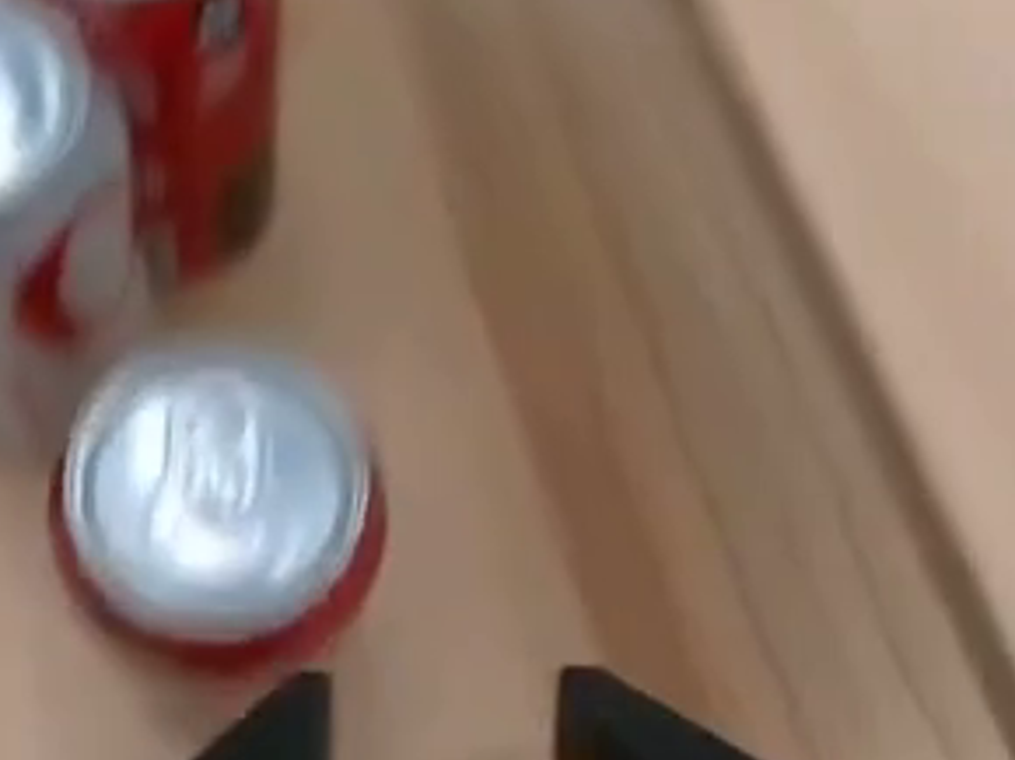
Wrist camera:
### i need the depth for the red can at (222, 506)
approximately 198 millimeters

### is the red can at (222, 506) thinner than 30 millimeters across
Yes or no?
no

